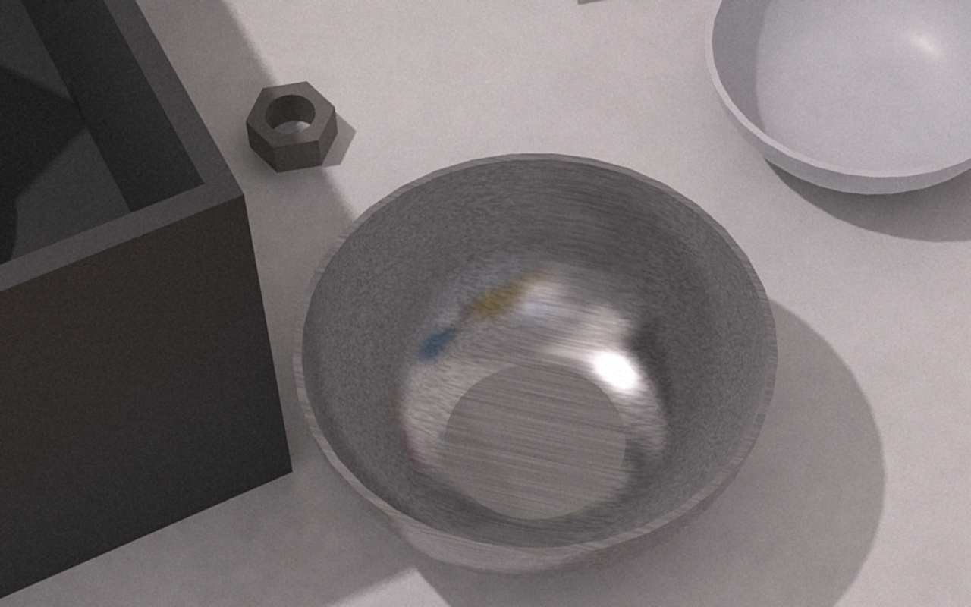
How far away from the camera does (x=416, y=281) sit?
849mm

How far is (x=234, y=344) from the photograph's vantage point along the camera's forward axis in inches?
29.86

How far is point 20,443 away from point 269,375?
9.1cm

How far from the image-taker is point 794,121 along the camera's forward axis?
92.6 centimetres

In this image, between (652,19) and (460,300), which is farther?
(652,19)

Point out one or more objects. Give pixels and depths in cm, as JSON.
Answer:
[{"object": "nut", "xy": [285, 110], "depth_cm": 93.0}]

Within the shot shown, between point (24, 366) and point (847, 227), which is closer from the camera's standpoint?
point (24, 366)

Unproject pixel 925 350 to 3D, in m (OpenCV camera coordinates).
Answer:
(0.170, 0.018, 0.865)

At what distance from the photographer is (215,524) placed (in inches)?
32.55

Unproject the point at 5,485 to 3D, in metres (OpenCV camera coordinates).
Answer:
(-0.163, 0.062, 0.759)

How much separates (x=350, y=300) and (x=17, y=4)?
0.812 ft

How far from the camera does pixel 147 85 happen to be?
0.732 meters

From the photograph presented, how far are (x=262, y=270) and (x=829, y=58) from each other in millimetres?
257

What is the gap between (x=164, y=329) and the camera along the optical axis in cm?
73.4

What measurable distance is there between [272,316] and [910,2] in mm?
301

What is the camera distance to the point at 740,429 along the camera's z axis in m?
0.798

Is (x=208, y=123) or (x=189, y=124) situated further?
(x=208, y=123)

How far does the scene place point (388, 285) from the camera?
842mm
